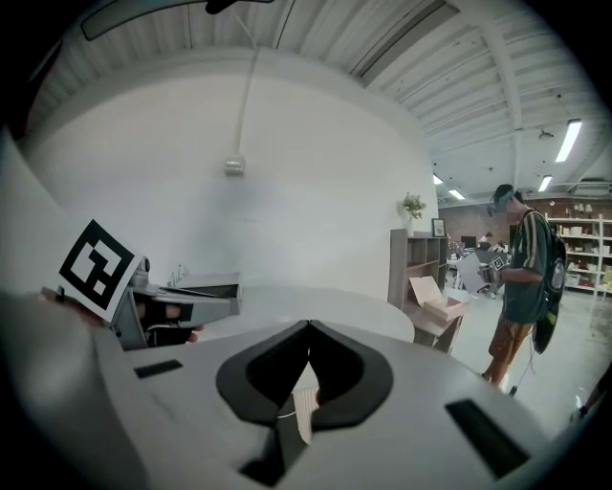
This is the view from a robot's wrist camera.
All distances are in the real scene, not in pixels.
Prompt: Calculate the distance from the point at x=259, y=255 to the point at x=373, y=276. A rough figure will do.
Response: Approximately 0.72 meters.

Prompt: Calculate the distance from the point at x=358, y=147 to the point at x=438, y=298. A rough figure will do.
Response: Approximately 1.35 meters.

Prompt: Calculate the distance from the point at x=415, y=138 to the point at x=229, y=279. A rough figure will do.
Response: Approximately 2.03 meters.

